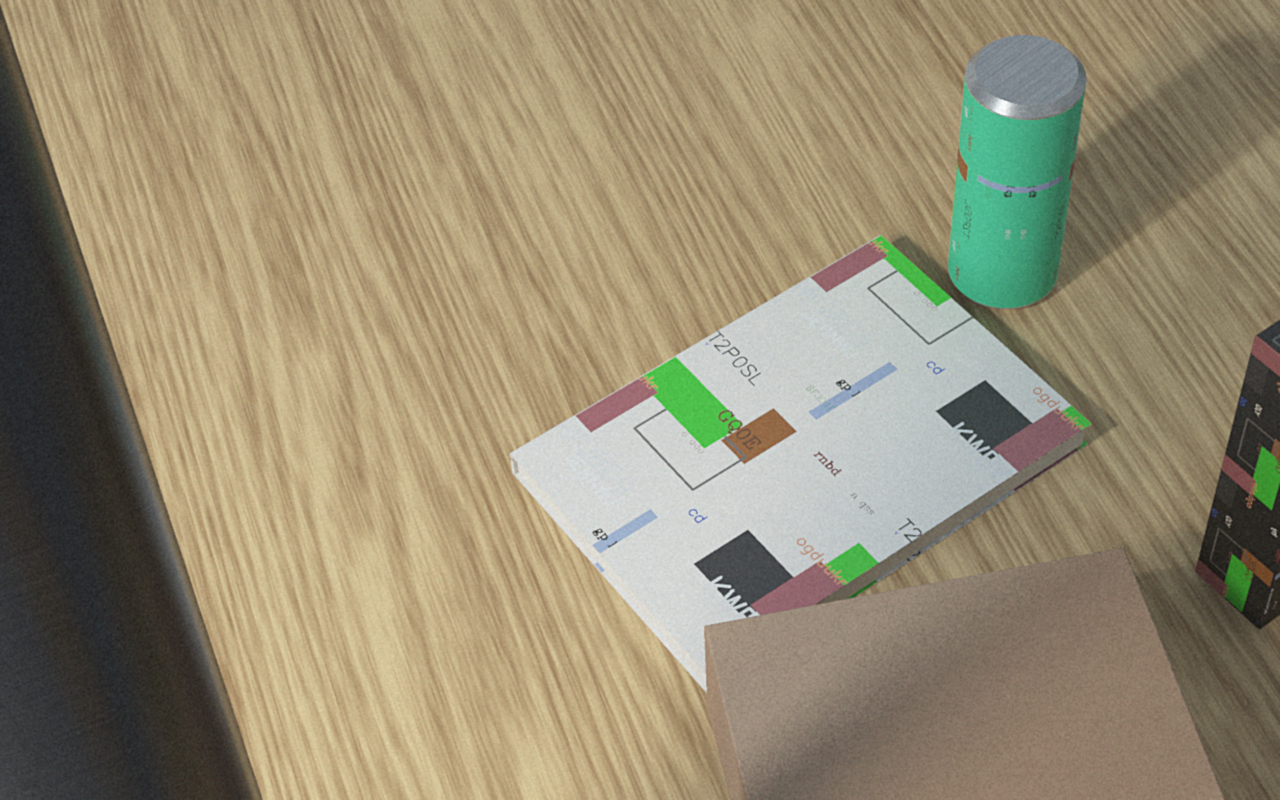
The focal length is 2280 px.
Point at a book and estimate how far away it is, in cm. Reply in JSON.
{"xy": [798, 451], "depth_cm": 102.7}
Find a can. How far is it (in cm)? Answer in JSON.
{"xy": [1014, 169], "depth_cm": 101.6}
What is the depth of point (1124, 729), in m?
0.876
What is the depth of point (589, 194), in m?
1.155
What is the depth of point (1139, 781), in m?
0.862
